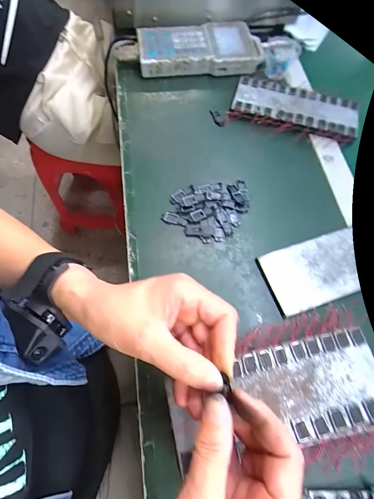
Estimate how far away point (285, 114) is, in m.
0.438
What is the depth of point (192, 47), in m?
0.471
